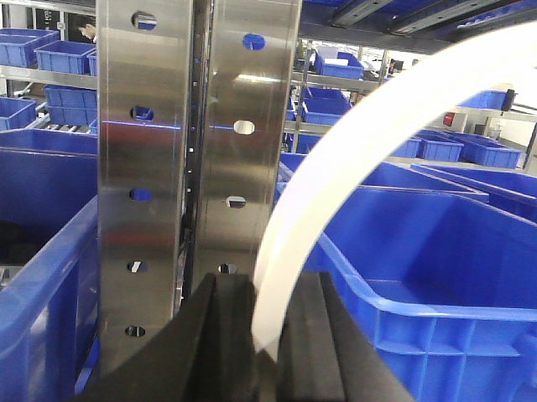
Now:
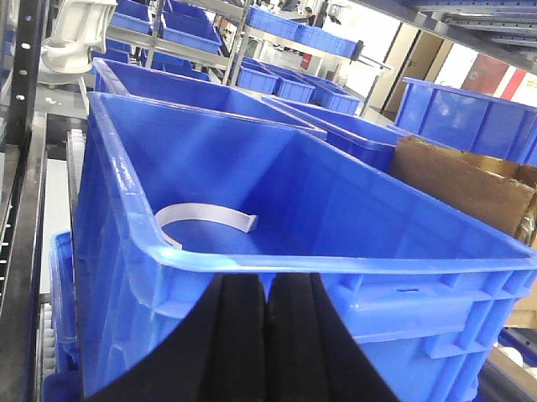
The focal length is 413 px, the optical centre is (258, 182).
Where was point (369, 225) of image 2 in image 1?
out of view
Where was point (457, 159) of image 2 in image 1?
out of view
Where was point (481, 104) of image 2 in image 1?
out of view
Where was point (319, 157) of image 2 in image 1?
[484, 221]
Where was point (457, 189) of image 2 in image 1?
out of view
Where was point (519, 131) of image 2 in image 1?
out of view
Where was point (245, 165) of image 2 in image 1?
[407, 234]
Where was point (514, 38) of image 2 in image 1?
out of view
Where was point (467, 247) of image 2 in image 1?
out of view
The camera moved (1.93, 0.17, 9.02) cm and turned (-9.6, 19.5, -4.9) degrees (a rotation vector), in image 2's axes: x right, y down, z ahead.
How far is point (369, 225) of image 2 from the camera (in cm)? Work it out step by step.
Match in image 1: out of view, so can't triangulate
Depth by eye ≈ 48.8 cm
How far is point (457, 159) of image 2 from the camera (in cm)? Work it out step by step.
Match in image 1: out of view, so can't triangulate
Depth by eye ≈ 62.7 cm
